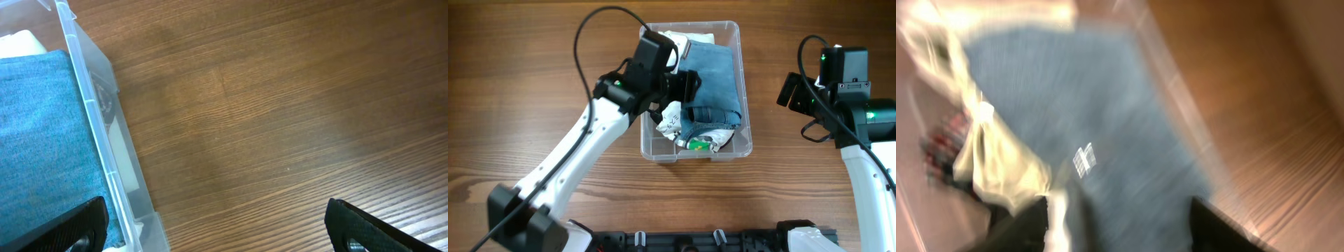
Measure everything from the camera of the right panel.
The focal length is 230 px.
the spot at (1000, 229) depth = 64 mm
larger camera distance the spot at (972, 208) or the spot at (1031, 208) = the spot at (972, 208)
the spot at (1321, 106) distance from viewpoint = 574 mm
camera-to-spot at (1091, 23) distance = 366 mm
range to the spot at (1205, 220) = 79 mm
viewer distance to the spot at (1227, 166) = 410 mm
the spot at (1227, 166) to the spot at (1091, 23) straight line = 342 mm
